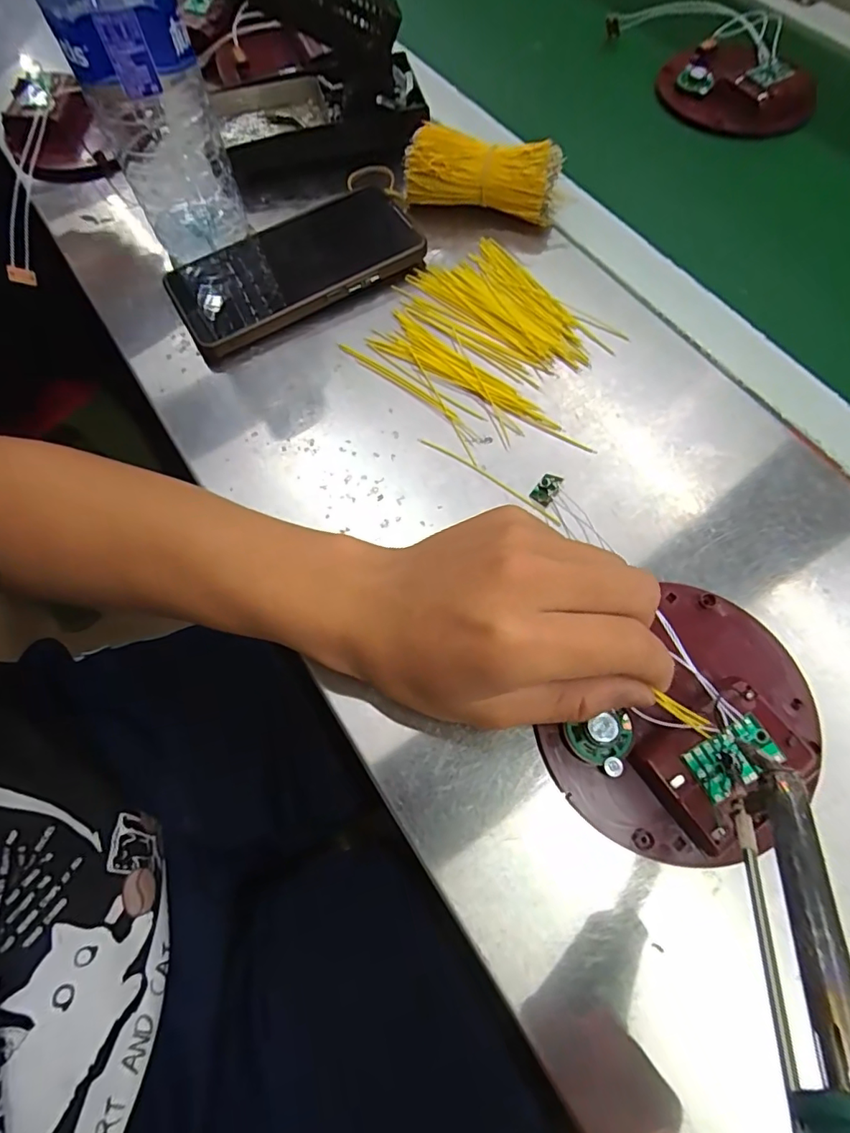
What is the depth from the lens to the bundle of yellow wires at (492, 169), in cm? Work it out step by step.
Edges: (403, 160), (554, 186)
True span parallel to the image plane: about 10.1 cm
Span in pixels = sqrt((554 - 403)^2 + (186 - 160)^2) = 153 px
Focal length: about 530 px
Depth = focal length * true span / span in pixels = 530 * 10.1 / 153 = 35.0 cm
